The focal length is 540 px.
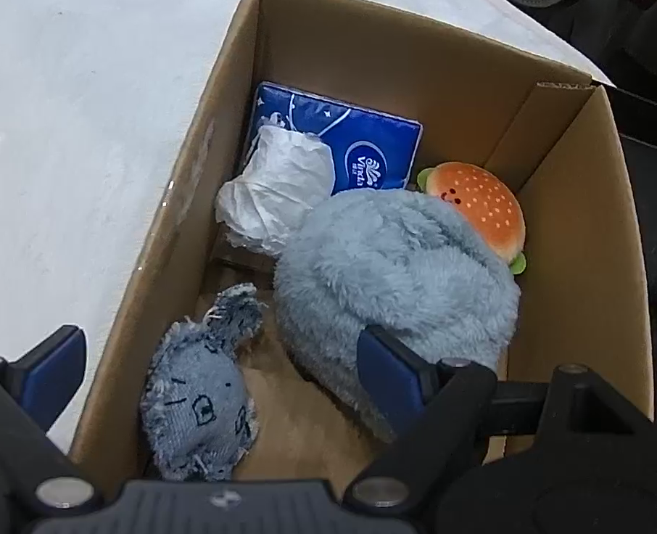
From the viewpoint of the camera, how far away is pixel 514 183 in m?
0.250

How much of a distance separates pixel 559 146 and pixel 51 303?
23.2cm

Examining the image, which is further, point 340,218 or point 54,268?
point 54,268

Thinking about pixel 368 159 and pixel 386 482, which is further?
pixel 368 159

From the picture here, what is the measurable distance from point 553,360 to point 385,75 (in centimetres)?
13.1

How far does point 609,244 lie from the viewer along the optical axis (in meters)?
0.174

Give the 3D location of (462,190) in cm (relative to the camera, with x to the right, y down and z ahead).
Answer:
(5.8, -3.1, 22.6)

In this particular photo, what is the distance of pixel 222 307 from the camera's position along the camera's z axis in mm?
168

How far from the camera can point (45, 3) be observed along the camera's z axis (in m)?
0.303

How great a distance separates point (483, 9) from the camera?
14.23 inches

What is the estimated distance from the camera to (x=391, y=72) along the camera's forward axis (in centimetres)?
21.0

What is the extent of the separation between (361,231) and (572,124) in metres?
0.115

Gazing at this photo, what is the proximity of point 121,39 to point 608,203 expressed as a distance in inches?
11.15

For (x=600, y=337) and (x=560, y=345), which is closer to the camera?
(x=600, y=337)

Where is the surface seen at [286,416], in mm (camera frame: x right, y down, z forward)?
(-14, 56, 198)

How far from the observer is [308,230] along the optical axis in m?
0.181

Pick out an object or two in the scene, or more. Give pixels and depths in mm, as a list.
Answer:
- cardboard box (571, 186): 206 mm
- burger plush (481, 204): 223 mm
- fluffy grey-blue plush (397, 281): 162 mm
- denim toy (201, 397): 152 mm
- blue tissue pack (346, 143): 215 mm

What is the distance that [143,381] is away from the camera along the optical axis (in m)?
0.137
